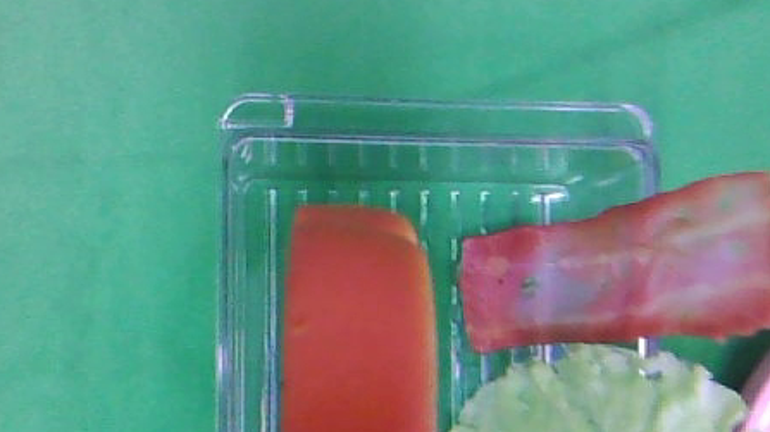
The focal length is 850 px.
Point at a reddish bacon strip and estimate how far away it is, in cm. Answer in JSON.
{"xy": [691, 259], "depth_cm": 24.0}
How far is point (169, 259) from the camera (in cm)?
28.6
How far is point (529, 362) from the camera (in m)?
0.303
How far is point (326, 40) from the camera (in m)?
0.291
